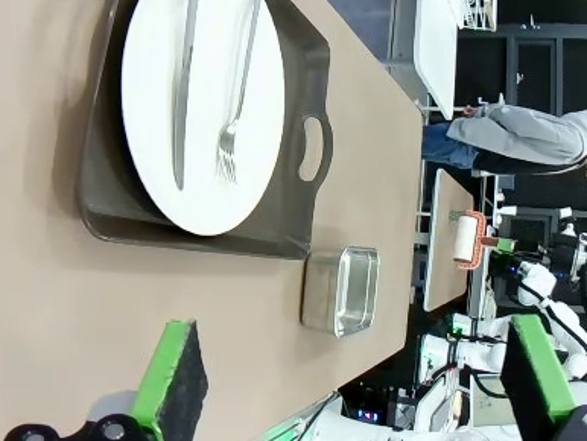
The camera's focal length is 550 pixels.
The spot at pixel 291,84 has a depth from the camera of 65.5cm.
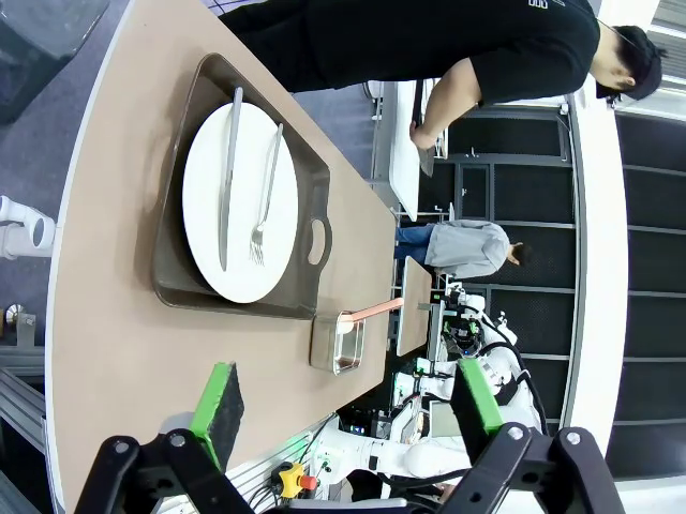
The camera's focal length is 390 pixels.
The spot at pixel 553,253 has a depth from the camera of 395.0cm.
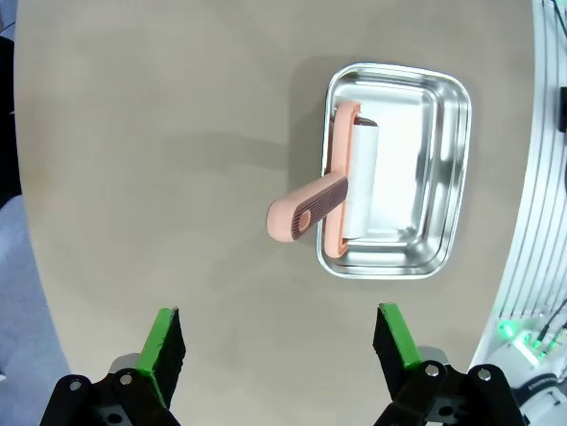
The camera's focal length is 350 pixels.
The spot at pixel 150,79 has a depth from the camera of 30.7cm.
